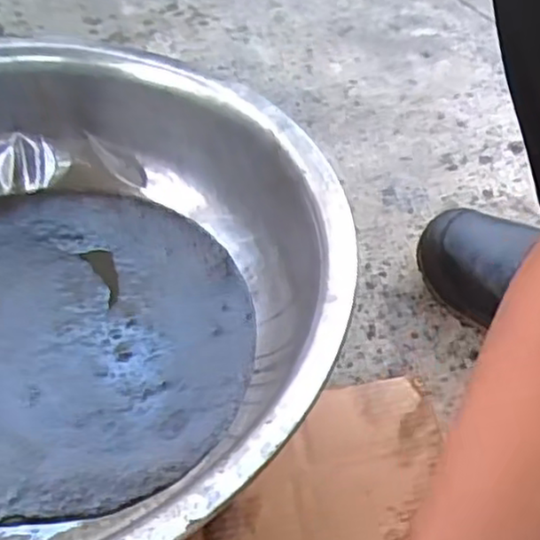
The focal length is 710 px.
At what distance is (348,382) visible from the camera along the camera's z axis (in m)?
0.603

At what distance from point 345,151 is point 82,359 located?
36.6cm

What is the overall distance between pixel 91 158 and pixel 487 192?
41.2 centimetres

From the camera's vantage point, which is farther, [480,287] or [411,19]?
[411,19]

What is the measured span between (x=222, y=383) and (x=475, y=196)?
1.136ft

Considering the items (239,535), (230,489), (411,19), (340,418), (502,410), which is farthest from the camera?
(411,19)

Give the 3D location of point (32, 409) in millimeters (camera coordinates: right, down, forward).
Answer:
(-181, 106, 576)

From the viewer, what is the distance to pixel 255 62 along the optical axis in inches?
35.12

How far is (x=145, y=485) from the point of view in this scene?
540 millimetres

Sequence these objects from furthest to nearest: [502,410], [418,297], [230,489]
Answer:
1. [418,297]
2. [230,489]
3. [502,410]

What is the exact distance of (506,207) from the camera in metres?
0.728

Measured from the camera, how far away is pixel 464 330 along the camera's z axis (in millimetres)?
632

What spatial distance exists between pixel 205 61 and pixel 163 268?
35.4 cm

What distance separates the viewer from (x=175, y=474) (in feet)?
1.785

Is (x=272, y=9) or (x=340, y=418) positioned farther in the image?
(x=272, y=9)

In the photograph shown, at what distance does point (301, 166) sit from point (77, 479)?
0.289 metres

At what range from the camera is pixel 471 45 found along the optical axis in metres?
0.917

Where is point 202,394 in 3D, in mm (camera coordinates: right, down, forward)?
(-53, 99, 585)

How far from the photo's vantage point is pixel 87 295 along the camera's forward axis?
2.117 ft

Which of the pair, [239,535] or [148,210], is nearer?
[239,535]

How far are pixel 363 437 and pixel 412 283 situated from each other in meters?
0.166

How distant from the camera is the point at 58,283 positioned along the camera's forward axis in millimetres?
652

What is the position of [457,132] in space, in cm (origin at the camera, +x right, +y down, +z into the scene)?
(22.2, -16.2, 80.7)
